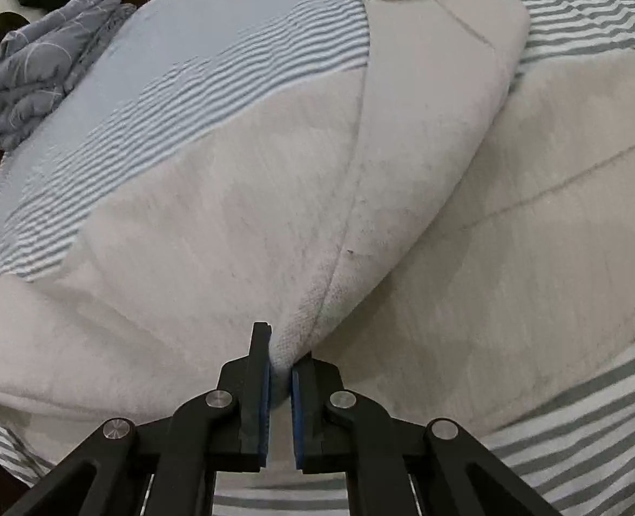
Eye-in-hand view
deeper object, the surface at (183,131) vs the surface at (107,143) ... surface at (107,143)
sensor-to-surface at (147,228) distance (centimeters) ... 24
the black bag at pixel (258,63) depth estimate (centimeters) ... not in the image
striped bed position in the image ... (228,61)
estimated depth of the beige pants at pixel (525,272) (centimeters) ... 14
